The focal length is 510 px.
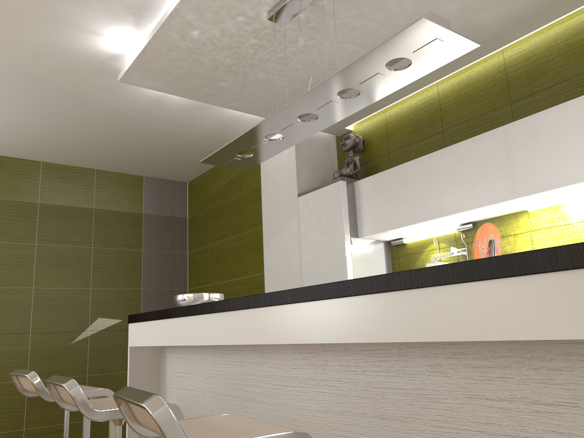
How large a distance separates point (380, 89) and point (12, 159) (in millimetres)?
4097

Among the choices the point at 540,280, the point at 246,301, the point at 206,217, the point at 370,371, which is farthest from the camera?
the point at 206,217

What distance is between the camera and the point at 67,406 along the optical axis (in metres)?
2.08

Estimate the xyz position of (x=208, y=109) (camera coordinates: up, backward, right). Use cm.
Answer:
(88, -405, -67)

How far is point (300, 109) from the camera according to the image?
2350 millimetres

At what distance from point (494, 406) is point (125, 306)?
449cm

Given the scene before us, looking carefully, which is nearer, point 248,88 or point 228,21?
point 228,21

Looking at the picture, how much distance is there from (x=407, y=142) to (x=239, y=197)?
1800mm

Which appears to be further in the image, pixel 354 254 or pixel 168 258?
pixel 168 258

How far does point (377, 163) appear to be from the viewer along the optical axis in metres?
4.11

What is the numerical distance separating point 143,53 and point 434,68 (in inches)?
72.4

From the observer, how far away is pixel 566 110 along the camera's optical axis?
258 cm

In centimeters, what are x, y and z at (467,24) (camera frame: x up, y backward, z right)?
(112, -292, 101)

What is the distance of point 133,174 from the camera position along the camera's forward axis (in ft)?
18.3

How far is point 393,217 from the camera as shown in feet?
11.4

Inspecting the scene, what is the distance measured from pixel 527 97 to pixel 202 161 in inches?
79.6

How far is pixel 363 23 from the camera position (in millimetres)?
2869

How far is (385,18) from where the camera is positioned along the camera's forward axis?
2831mm

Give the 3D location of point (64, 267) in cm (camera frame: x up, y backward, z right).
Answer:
(-48, -497, -223)

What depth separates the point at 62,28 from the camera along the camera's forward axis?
2926 millimetres

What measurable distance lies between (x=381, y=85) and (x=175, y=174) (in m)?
3.86

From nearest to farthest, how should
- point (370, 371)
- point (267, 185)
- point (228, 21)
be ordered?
point (370, 371) < point (228, 21) < point (267, 185)
